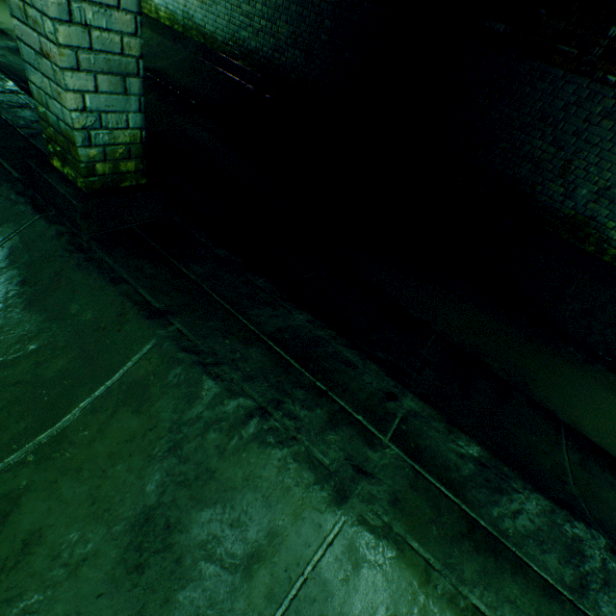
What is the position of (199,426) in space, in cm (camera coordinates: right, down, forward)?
(-52, 57, 148)

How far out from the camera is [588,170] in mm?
4148

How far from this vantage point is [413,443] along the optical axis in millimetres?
1660

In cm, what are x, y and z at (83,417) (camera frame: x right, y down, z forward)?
(-108, 53, 149)

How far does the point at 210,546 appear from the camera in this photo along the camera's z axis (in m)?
1.28

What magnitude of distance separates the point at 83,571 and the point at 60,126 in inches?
86.4

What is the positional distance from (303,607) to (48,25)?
2.73 m

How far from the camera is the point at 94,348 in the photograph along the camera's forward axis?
1644mm

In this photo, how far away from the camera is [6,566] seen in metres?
1.15

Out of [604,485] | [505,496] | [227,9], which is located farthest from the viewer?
[227,9]

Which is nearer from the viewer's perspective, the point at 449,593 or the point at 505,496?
the point at 449,593

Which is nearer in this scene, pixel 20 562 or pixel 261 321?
pixel 20 562

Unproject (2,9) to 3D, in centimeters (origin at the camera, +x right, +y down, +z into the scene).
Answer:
(-648, -633, 653)

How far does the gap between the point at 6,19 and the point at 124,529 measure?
974 centimetres

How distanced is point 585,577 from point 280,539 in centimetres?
145

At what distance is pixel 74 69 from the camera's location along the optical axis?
1535 mm

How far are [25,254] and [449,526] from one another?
276cm

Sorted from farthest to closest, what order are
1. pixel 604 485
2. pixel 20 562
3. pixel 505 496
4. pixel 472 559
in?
pixel 604 485
pixel 505 496
pixel 472 559
pixel 20 562

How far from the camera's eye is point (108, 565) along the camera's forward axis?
3.97ft

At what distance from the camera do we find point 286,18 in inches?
217

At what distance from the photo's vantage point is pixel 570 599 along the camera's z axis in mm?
1353

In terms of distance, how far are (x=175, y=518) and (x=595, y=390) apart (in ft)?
13.9

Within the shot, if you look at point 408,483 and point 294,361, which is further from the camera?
point 294,361
